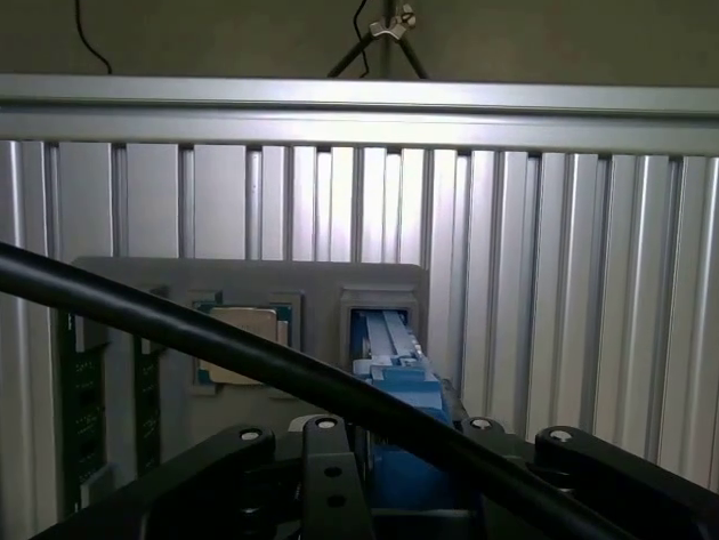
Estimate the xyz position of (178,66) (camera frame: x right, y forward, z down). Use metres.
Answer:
(-0.435, 1.079, -0.489)

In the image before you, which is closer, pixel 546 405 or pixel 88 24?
pixel 546 405

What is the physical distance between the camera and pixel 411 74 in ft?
2.895

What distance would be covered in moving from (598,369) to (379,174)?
173 millimetres

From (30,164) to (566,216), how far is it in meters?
0.314

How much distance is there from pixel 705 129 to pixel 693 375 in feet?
0.471

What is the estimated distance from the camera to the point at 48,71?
108.7 centimetres

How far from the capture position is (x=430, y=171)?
10.19 inches

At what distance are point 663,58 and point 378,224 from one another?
4.017ft

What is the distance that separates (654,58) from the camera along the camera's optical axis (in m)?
1.101

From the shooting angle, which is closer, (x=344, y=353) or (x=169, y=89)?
(x=344, y=353)

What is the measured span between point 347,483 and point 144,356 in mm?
202

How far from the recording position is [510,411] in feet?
0.871

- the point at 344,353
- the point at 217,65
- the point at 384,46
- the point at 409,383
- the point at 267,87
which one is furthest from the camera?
the point at 217,65

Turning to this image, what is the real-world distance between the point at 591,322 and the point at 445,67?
0.990 meters

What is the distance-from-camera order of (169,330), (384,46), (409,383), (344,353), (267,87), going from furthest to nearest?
1. (384,46)
2. (267,87)
3. (344,353)
4. (409,383)
5. (169,330)

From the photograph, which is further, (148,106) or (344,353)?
(148,106)

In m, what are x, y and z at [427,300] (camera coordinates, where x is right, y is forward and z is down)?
(0.040, 0.262, 0.018)

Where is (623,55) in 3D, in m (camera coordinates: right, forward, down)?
(0.652, 1.101, -0.530)

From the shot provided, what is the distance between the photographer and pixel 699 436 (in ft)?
0.870

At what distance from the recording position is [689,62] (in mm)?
1101

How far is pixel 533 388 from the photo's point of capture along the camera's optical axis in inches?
10.40

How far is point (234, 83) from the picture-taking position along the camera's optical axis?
256mm
